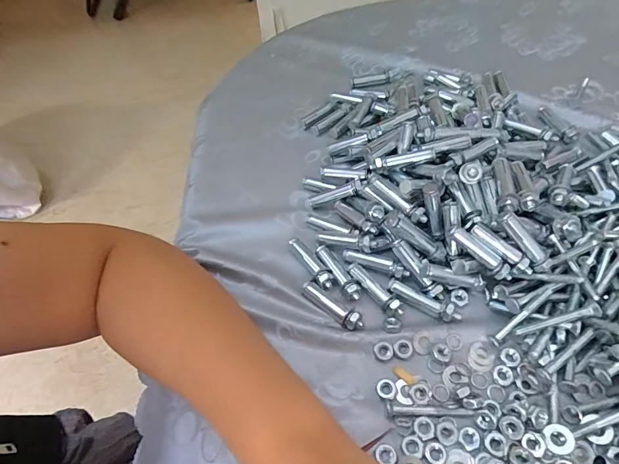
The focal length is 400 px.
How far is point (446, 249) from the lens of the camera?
1.017 feet

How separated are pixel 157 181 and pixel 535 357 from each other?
1.545 metres

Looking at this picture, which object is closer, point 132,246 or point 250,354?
point 250,354

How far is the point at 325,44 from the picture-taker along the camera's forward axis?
54.9 cm

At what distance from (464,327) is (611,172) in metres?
0.219

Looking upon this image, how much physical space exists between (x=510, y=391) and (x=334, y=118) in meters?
0.306

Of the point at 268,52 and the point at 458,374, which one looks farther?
the point at 268,52

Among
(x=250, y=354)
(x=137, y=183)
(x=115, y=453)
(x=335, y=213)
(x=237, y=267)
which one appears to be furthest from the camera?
(x=137, y=183)

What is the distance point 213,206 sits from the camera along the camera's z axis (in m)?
0.382

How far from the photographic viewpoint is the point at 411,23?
571mm

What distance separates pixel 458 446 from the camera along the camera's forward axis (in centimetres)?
24.6

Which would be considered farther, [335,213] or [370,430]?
[335,213]

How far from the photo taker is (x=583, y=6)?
1.859 ft

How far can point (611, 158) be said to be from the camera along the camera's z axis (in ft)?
1.216

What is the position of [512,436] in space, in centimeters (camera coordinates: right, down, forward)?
(12.4, 12.5, 24.3)

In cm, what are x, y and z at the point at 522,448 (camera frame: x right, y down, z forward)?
(12.7, 12.9, 23.7)

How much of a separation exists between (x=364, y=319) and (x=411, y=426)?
78 mm

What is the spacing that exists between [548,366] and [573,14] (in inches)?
20.88

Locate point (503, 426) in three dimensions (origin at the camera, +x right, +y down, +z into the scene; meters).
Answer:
(0.120, 0.120, 0.246)

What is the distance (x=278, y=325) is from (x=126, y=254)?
0.120m

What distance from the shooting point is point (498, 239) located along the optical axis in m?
0.294

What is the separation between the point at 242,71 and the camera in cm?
53.5

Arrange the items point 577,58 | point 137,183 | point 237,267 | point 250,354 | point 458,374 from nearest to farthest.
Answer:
point 250,354
point 458,374
point 237,267
point 577,58
point 137,183
